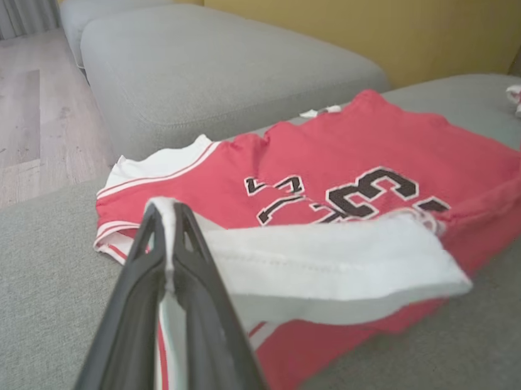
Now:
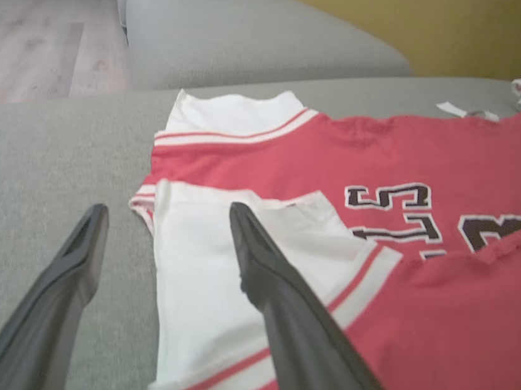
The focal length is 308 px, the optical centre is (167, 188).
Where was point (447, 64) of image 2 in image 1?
[418, 64]
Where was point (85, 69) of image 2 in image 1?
[51, 119]
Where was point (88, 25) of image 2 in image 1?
[44, 71]
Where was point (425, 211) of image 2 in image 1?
moved
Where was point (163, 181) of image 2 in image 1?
moved
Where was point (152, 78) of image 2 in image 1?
[133, 136]
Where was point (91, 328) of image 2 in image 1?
out of view
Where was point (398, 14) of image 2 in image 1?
[358, 21]
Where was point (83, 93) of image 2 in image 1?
[55, 147]
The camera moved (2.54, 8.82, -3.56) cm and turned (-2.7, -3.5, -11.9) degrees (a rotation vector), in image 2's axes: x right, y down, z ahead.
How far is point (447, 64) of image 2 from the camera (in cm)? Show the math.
Same point in image 1: (418, 64)
Lens distortion: too large to triangulate
Depth ≈ 61.1 cm
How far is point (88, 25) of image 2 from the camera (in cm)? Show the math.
Same point in image 1: (44, 71)
Lens distortion: small
With the camera's turn undone = (44, 71) rotated by (2.7, 3.5, 11.9) degrees = (91, 36)
Shift in y = 36 - 25 = 11 px
Pixels from centre = 36 - 188 = -152 px
Depth = (focal length · move down - pixels from centre · move ahead) / shift = (308 · 8.82 - (-152) · (-3.56)) / 11 = (2716.56 - 541.12) / 11 = 2175.44 / 11 = 197.8 cm
